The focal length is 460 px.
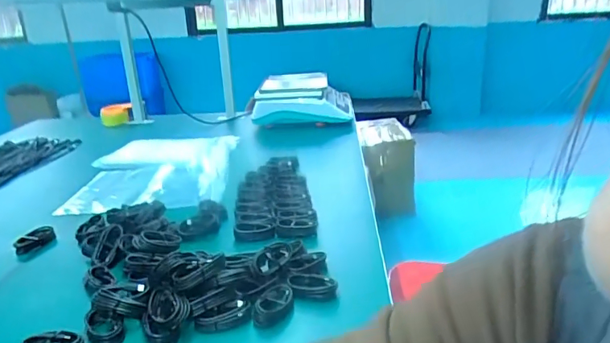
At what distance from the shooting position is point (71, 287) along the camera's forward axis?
2.316ft

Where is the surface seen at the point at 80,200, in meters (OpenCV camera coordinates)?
(-0.498, 0.065, 1.029)

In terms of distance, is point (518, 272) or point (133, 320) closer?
point (518, 272)

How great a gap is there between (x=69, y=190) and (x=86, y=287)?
69.1cm

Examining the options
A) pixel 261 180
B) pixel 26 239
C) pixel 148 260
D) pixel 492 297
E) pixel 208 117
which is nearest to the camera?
pixel 492 297

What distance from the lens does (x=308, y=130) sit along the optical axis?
4.601ft

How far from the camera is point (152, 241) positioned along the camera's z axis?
730 millimetres

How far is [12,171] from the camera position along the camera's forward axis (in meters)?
1.170

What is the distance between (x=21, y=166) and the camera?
1.206 meters

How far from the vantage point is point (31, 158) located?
1.259m

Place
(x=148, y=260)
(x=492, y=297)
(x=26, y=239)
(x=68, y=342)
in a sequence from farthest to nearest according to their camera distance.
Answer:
1. (x=26, y=239)
2. (x=148, y=260)
3. (x=68, y=342)
4. (x=492, y=297)

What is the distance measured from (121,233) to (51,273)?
0.119 metres

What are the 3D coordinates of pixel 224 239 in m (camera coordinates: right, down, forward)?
(-0.145, 0.123, 0.840)

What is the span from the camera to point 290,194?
95.3 centimetres

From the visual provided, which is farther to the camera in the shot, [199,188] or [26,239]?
[199,188]

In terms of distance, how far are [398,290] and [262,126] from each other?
607mm

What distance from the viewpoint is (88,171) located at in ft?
4.529

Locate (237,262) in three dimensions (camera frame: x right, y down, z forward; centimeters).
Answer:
(-9.8, 13.3, 67.5)

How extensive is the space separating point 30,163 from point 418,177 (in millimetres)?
2168

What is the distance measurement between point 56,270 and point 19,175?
0.550 metres

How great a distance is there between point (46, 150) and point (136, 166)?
33.4cm

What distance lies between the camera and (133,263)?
697 millimetres
